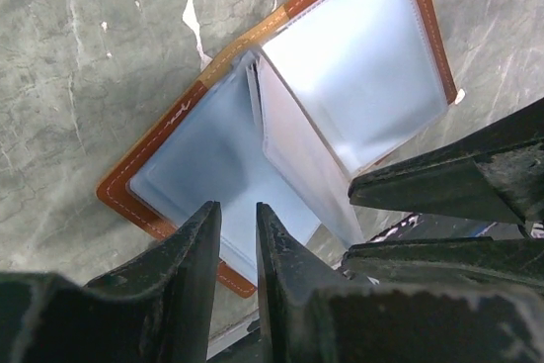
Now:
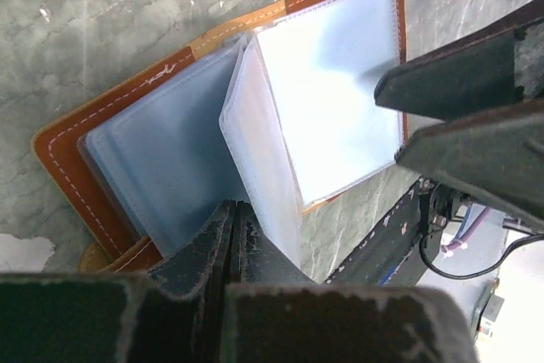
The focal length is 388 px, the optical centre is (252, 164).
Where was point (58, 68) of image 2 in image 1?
out of view
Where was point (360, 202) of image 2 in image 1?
hidden
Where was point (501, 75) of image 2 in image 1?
moved
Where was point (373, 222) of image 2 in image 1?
hidden
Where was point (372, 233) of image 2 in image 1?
hidden
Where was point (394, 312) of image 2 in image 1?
on the gripper
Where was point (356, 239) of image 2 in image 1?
hidden
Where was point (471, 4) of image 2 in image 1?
out of view
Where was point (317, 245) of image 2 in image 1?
hidden
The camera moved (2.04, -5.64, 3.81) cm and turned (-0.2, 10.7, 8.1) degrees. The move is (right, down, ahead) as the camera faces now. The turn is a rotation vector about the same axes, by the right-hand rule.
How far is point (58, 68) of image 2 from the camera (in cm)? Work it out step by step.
In image 1: out of view, so can't triangulate
Depth ≈ 10.6 cm
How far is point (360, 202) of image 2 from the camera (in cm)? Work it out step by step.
In image 1: hidden, so can't triangulate
Depth ≈ 25.7 cm
